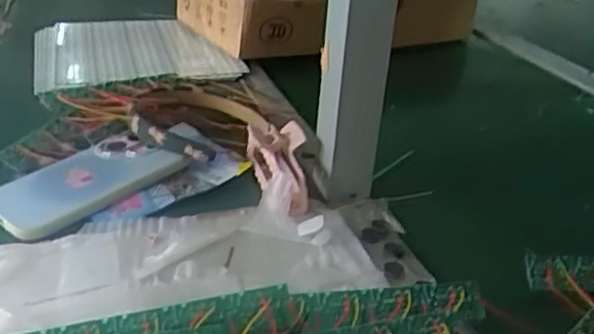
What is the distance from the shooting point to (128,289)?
0.44 metres

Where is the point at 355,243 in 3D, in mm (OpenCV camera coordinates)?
(44, 58, 502)

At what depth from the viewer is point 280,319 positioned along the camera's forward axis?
40.2 cm

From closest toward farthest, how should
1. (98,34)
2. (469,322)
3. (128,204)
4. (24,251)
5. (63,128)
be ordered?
(469,322), (24,251), (128,204), (63,128), (98,34)

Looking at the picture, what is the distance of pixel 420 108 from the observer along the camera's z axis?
3.073 feet

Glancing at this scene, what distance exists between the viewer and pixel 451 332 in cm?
40.1

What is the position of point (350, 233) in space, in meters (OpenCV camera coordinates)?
(0.041, 0.052, 0.514)

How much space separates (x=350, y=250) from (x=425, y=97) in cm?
49.9

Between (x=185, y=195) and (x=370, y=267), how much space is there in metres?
0.17

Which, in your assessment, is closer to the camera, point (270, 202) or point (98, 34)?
point (270, 202)

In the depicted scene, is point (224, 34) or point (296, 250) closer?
point (296, 250)

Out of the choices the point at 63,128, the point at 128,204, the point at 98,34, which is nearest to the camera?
the point at 128,204

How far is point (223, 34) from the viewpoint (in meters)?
0.85

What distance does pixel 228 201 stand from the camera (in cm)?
54.0

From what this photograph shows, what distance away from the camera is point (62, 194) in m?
0.52

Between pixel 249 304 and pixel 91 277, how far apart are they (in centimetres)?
12.2

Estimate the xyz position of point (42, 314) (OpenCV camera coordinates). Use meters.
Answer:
(-0.162, 0.094, 0.418)

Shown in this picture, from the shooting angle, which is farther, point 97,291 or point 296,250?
point 296,250

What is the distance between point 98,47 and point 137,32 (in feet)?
0.20

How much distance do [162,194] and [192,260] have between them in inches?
3.62

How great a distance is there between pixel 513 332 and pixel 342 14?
25.7 cm

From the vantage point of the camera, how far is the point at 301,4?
30.94 inches

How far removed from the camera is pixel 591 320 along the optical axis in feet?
1.39
